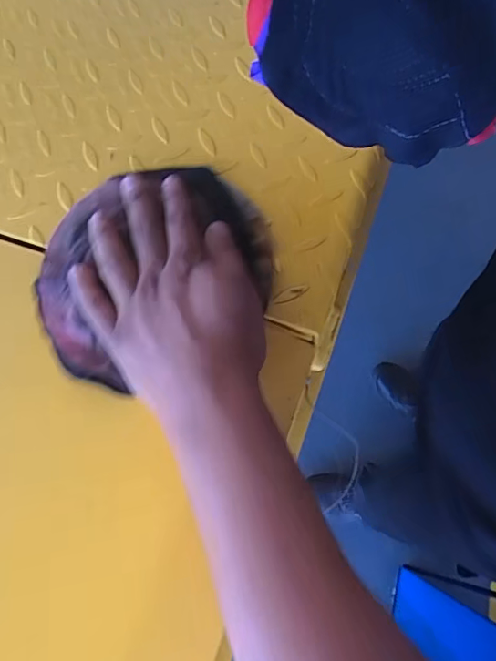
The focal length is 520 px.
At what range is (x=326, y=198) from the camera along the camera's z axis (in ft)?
1.266

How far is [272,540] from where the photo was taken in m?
0.255

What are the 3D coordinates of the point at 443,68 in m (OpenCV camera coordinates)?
(0.108, -0.145, 0.263)

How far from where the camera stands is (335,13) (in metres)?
0.254

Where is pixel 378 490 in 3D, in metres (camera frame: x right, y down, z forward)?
(0.316, 0.380, 1.273)

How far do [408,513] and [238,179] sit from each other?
1.079 m

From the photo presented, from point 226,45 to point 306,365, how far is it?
0.988ft

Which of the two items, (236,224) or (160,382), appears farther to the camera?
(236,224)

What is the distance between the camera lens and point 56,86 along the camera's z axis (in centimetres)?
44.4

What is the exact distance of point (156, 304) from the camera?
13.03 inches

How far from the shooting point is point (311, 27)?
25.7cm

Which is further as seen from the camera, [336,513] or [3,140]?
[336,513]

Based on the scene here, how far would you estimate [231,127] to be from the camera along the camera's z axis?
41.6cm

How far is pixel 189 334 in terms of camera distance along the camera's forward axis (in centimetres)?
30.4

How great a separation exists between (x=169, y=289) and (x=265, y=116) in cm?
18.5

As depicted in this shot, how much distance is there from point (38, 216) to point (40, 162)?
5.2 cm

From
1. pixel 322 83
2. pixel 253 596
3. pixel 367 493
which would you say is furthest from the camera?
pixel 367 493

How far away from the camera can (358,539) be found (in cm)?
132.7

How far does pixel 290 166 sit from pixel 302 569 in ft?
0.913

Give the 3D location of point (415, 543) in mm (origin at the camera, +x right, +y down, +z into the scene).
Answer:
(386, 484, 1222)

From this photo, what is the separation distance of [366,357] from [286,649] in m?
1.287

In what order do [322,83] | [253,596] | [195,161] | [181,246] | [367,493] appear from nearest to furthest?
[253,596], [322,83], [181,246], [195,161], [367,493]

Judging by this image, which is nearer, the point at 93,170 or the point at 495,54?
the point at 495,54
